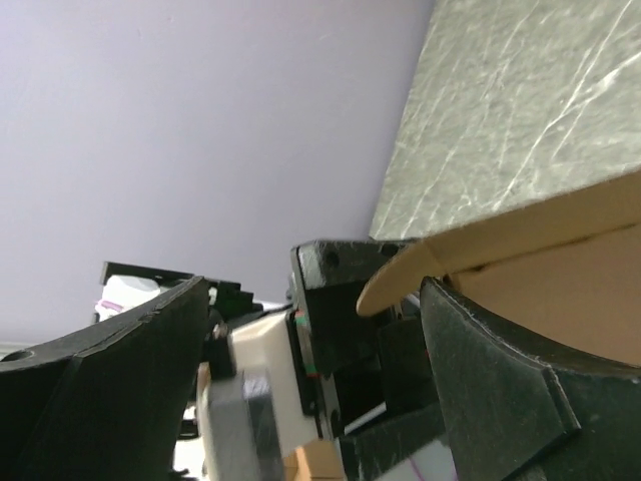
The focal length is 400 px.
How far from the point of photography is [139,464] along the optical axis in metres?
0.092

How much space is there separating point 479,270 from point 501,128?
36.7 cm

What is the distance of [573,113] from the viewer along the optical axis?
382 millimetres

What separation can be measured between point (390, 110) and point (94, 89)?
19.73 inches

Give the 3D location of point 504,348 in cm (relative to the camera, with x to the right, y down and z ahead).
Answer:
(3.6, 2.3, 8.1)

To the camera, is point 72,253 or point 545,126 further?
point 72,253

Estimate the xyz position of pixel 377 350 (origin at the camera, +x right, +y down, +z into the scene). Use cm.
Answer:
(2.6, 6.0, 21.0)

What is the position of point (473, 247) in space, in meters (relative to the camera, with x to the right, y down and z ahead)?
(0.058, 0.003, 0.158)

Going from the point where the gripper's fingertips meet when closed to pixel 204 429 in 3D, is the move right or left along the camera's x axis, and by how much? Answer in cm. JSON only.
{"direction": "left", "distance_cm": 3.6}

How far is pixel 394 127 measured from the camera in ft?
2.495

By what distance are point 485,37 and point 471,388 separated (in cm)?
56.9

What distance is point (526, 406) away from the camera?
0.220 feet

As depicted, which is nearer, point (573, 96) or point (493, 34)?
point (573, 96)

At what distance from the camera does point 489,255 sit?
0.533ft

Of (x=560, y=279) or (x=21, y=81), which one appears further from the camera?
(x=21, y=81)

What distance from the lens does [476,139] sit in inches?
20.26

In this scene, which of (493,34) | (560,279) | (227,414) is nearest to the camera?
(227,414)

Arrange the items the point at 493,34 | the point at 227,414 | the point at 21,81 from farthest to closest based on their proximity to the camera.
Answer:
the point at 21,81 → the point at 493,34 → the point at 227,414

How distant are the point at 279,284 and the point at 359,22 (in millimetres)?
502

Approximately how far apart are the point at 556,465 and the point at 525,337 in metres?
0.031

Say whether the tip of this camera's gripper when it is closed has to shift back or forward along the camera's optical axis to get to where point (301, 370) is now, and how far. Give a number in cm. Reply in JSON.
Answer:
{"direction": "forward", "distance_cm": 3.6}

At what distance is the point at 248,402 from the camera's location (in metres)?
0.132

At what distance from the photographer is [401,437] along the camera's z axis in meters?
0.177

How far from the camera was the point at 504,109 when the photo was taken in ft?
1.559

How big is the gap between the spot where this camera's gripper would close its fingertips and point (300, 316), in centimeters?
4.1

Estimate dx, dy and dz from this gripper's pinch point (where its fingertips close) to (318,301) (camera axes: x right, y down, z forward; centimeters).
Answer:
(0.1, 1.1, 3.7)

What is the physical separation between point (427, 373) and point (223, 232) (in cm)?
55.2
